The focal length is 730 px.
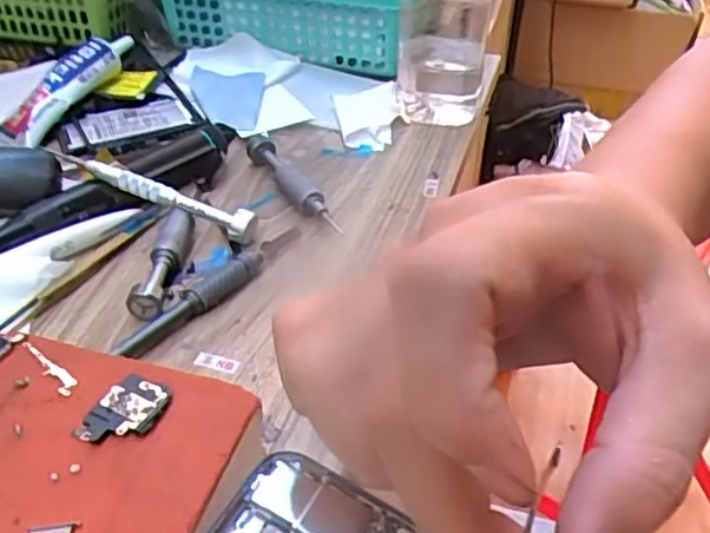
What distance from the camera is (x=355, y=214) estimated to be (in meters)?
0.426

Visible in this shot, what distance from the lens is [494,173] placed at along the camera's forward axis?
1.623 metres

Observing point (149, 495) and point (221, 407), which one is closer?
point (149, 495)

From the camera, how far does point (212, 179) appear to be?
458 millimetres

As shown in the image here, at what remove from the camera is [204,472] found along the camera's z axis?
9.44 inches

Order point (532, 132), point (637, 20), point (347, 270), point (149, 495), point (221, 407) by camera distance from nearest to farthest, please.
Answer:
point (149, 495), point (221, 407), point (347, 270), point (532, 132), point (637, 20)

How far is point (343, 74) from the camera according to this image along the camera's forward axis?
0.571m

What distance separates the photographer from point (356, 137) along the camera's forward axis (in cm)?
49.0

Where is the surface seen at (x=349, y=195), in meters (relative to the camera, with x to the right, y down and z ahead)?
(-0.003, -0.043, 0.441)

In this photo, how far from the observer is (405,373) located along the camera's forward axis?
5.87 inches

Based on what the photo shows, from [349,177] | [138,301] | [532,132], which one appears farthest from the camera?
[532,132]

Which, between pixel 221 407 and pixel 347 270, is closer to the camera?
pixel 221 407

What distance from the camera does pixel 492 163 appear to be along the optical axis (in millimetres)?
1605

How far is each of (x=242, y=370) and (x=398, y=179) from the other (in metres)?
0.178

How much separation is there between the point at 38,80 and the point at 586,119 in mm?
1393

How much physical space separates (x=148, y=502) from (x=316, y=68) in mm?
406

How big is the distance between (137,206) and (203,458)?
209 millimetres

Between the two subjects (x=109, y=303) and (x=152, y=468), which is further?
(x=109, y=303)

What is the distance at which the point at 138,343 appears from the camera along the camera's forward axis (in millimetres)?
332

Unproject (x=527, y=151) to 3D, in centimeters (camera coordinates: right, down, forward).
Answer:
(37.8, -25.2, 160.3)

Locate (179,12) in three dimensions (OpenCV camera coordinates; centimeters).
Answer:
(-14.2, -20.6, 59.3)

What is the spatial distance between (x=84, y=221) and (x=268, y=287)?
11.2cm

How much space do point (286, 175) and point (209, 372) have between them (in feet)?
0.498
